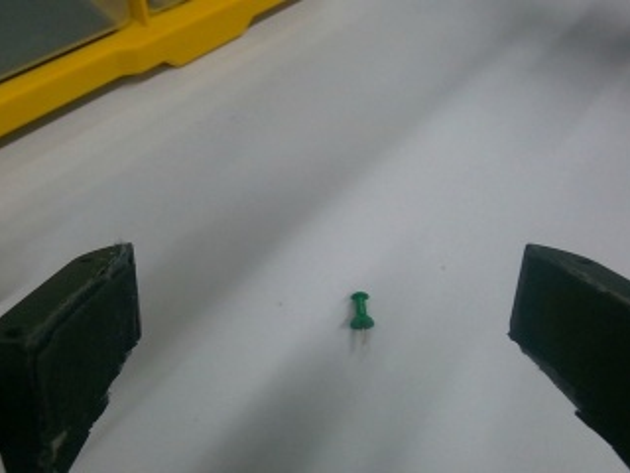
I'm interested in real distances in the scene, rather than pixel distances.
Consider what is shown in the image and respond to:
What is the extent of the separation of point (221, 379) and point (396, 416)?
0.208ft

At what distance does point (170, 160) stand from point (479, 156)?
158mm

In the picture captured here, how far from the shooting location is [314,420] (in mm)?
147

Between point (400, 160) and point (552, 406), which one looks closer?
point (552, 406)

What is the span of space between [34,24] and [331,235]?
15.5 centimetres

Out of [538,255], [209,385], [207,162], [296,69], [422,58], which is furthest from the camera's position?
[422,58]

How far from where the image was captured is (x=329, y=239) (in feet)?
0.617

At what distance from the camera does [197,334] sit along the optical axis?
0.157 m

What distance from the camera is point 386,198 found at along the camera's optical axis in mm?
206

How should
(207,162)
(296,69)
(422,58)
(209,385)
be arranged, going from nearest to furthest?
(209,385), (207,162), (296,69), (422,58)

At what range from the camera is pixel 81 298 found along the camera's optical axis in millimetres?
71

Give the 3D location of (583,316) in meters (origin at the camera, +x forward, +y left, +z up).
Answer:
(0.079, -0.048, -0.014)

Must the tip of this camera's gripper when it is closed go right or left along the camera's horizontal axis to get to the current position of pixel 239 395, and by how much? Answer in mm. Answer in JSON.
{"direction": "left", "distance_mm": 29}

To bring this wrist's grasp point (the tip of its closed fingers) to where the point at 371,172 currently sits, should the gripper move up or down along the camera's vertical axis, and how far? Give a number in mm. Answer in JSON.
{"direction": "up", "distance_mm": 39}

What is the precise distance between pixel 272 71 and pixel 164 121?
7.1cm

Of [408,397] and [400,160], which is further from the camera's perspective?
[400,160]

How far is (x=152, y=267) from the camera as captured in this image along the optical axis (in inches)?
6.59

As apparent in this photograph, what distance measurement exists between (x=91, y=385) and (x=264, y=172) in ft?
0.465

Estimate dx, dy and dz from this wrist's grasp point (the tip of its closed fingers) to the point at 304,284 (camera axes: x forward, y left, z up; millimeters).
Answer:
(61, 7, -12)

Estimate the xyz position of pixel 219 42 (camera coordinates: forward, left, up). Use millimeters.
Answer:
(243, 55, 112)

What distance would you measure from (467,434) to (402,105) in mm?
170

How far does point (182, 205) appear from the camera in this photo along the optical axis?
18.5cm

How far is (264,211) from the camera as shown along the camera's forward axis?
0.190 meters

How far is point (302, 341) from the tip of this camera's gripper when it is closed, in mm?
58

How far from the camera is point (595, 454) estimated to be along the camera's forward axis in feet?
0.516

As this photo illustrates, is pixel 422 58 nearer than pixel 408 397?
No

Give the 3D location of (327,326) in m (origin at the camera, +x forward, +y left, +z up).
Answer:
(0.167, -0.005, -0.035)
